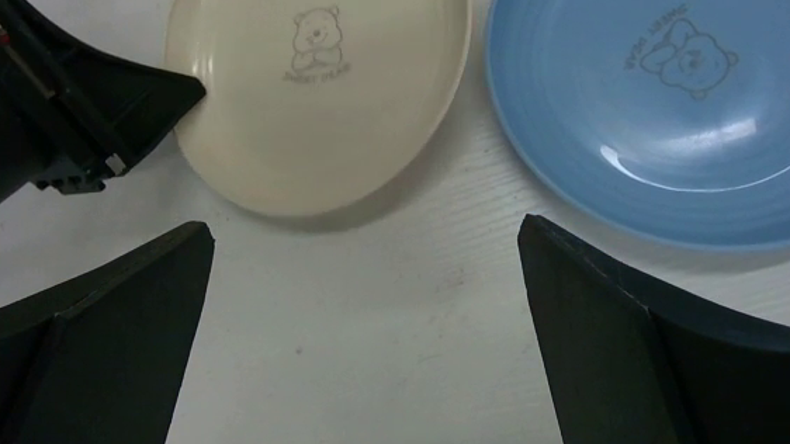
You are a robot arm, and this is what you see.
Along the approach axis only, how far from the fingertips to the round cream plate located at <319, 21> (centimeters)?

20.3 centimetres

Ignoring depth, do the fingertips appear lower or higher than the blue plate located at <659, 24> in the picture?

lower

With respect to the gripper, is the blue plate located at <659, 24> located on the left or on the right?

right

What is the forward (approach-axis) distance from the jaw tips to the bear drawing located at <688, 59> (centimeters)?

13.2 centimetres

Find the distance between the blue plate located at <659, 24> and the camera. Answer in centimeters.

28.2 centimetres

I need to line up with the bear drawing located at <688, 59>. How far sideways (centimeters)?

right by 15.7 centimetres

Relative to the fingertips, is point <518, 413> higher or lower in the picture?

lower

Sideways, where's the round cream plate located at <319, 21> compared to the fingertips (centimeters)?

left by 3.3 centimetres

